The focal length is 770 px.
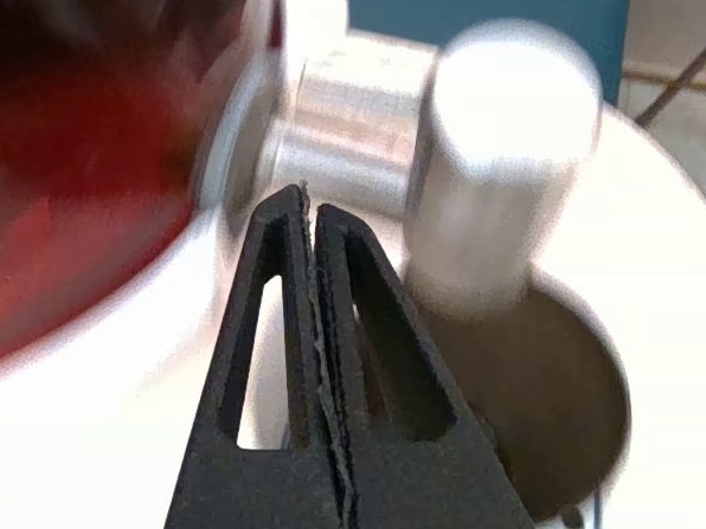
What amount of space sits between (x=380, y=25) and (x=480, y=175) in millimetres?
840

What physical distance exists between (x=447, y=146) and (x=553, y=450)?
0.119 m

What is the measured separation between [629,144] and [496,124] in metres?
0.357

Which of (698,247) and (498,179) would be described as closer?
(498,179)

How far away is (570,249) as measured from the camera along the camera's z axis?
419 millimetres

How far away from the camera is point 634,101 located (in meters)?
1.397

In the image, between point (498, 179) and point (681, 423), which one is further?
point (681, 423)

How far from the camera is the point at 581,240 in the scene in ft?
1.380

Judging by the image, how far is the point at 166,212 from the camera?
5.17 inches

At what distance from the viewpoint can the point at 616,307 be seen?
0.406 m

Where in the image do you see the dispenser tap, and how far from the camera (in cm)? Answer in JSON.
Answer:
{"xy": [494, 154], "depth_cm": 11.5}

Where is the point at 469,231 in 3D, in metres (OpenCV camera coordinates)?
(0.018, -0.006, 0.130)

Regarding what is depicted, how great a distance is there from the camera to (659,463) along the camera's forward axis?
37.0cm

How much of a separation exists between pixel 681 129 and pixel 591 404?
4.210 feet

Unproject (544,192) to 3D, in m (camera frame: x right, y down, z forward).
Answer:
(0.028, -0.011, 0.123)

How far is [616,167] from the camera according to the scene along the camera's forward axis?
0.440 metres

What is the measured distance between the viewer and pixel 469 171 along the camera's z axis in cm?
11.7
